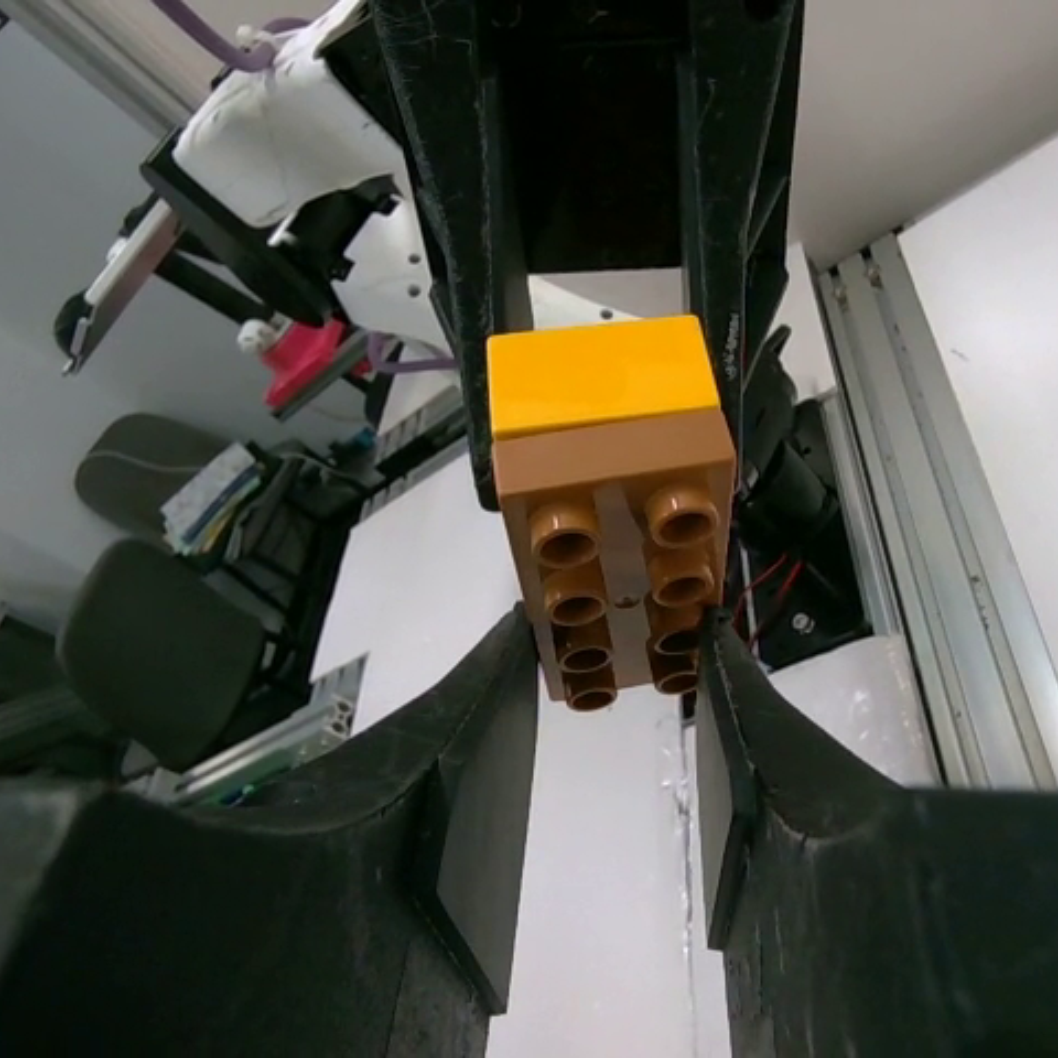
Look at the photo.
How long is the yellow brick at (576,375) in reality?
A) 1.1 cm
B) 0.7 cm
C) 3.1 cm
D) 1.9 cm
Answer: C
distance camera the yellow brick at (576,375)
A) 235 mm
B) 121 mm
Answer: B
